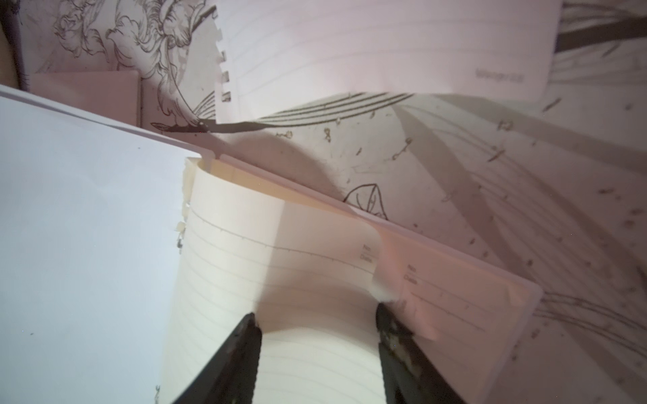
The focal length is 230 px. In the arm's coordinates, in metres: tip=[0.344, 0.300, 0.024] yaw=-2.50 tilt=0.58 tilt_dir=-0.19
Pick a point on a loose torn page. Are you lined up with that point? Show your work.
Loose torn page: pixel (385, 45)
Where the gripper would land: (332, 309)
Gap right in the picture ~ 0.024 m
Gap up in the picture ~ 0.107 m
Picture right, in the arm's axes = (cos(yaw), sin(yaw)) = (cos(-2.50), sin(-2.50)) = (-0.801, -0.598)
Picture up, in the arm's axes = (-sin(yaw), cos(yaw)) = (0.598, -0.801)
Move = gap right * picture right + gap up * picture up = 0.024 * (-0.801, -0.598) + 0.107 * (0.598, -0.801) = (0.045, -0.100) m
Goal = tip + move = (0.344, 0.300) + (0.045, -0.100) = (0.389, 0.200) m
Length of the move = sqrt(0.045**2 + (-0.100)**2) = 0.110 m
Lined up (within 0.02 m)? 0.110 >= 0.02, so no
